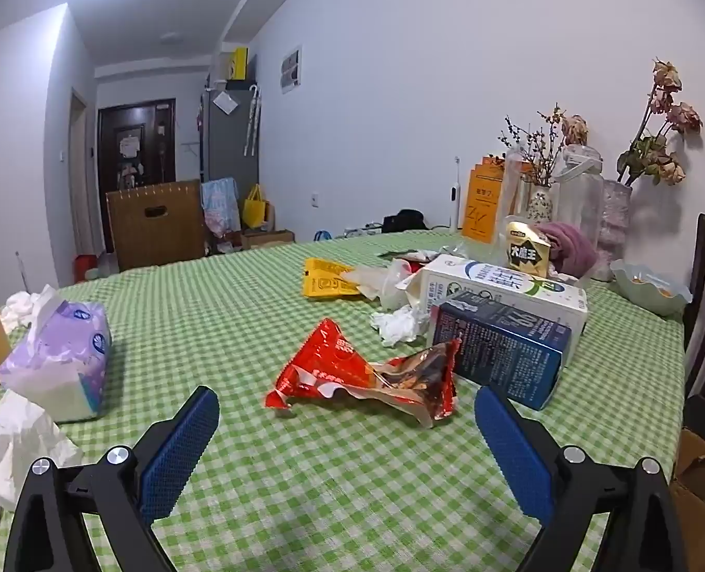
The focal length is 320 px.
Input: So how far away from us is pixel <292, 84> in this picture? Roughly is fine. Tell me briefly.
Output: Looks like 7 ft.
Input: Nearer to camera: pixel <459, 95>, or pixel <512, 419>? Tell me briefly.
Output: pixel <512, 419>
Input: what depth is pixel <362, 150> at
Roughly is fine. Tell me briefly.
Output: 5 ft.
